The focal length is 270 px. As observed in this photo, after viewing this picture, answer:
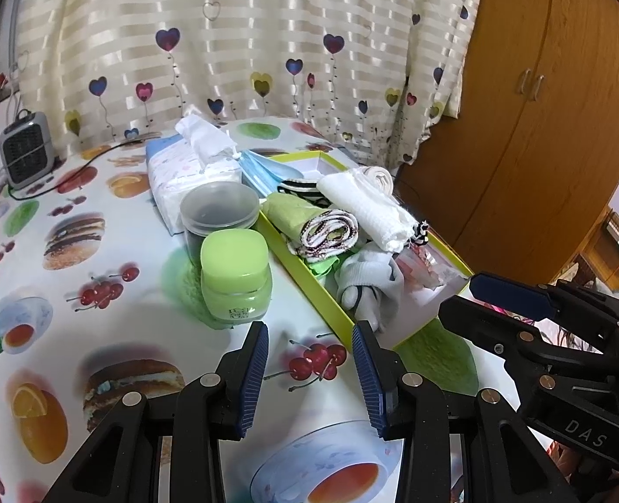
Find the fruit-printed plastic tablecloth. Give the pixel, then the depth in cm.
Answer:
[104,294], 19.3 cm

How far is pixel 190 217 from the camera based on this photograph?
197mm

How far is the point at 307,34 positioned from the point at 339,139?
15.41 inches

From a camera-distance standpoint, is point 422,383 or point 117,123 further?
point 117,123

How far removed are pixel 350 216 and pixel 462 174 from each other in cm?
87.6

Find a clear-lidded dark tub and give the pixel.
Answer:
(220, 213)

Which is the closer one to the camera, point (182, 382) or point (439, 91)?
point (182, 382)

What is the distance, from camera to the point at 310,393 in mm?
174

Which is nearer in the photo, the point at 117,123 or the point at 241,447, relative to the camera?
the point at 241,447

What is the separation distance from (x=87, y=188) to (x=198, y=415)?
41.6 centimetres

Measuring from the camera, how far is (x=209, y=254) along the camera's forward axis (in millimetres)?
172

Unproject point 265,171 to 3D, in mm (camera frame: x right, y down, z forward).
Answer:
(-51, -93, 300)

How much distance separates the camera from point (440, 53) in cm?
63.8

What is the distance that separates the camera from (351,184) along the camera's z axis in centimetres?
24.4

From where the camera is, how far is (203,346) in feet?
0.606

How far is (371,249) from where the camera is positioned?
217 mm

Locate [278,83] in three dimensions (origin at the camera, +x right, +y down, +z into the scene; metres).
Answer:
(-0.081, -0.451, 0.618)

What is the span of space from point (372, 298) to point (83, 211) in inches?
14.48

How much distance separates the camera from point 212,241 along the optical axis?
181 mm

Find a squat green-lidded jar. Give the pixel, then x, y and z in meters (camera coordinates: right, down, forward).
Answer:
(235, 277), at (-0.046, 0.016, 0.165)
